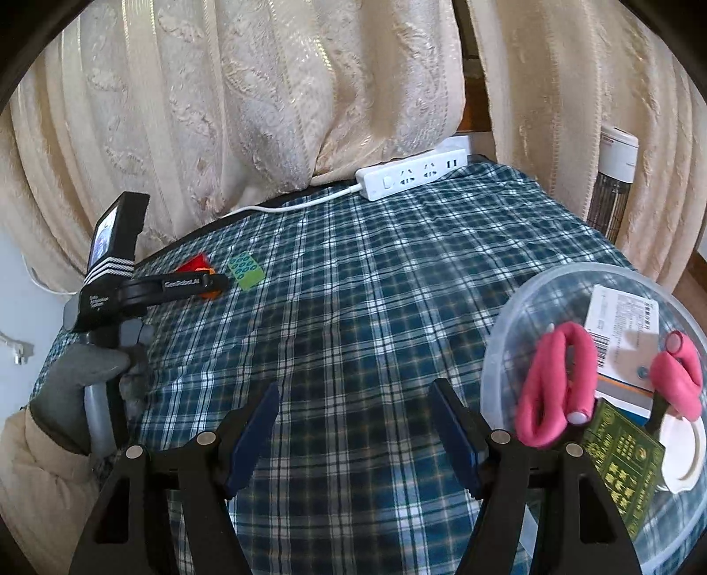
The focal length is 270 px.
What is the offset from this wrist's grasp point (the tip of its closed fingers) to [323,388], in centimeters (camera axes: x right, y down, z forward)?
(-2.3, 1.5, 5.0)

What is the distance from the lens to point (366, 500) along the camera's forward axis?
0.401 ft

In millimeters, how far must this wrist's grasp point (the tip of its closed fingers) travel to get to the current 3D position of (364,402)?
42

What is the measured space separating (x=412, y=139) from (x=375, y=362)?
0.294 metres

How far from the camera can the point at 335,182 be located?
426 millimetres

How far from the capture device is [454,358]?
17.0 centimetres

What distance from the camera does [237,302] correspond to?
27.0 centimetres

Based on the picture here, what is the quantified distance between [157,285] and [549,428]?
0.270m

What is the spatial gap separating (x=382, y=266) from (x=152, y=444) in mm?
271

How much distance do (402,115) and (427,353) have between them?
11.33 inches

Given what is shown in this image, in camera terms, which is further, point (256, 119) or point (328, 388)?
point (256, 119)

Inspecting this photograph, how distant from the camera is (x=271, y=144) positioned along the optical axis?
325 millimetres

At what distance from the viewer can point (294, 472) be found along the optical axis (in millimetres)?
141

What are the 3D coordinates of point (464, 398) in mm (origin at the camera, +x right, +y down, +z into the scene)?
(66, 53, 150)

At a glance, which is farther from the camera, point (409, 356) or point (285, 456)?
point (409, 356)

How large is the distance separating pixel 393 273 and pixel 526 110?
0.431 metres

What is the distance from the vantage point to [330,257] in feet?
0.931

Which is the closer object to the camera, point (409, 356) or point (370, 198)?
point (409, 356)

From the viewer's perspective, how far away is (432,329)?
0.190 m

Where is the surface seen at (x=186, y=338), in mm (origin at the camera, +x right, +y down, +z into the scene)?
(-181, 29, 251)

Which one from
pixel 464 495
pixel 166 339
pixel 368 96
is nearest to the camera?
pixel 464 495

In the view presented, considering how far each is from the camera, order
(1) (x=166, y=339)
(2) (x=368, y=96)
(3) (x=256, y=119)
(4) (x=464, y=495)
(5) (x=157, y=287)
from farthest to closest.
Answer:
(2) (x=368, y=96) > (3) (x=256, y=119) > (1) (x=166, y=339) > (5) (x=157, y=287) > (4) (x=464, y=495)

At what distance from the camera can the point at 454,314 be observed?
19.4 centimetres

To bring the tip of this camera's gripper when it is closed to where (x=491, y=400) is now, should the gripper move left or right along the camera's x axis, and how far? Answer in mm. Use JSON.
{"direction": "right", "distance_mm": 65}

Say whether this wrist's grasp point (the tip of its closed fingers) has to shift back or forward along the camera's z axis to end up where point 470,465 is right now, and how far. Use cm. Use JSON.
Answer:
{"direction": "back", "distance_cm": 6.7}

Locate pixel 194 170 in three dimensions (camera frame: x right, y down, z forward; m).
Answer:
(-0.286, -0.249, 0.376)

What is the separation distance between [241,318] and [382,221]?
19.3cm
